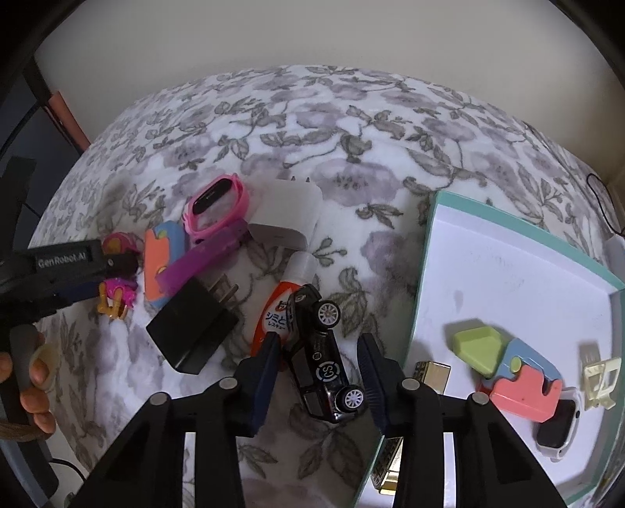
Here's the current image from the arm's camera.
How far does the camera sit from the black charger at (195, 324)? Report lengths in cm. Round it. 13 cm.
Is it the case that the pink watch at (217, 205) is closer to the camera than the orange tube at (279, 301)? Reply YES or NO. NO.
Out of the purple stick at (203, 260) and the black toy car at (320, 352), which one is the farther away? The purple stick.
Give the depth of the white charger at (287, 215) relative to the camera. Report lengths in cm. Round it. 15 cm.
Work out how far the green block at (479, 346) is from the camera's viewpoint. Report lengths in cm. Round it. 12 cm.
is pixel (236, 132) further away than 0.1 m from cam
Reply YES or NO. YES.
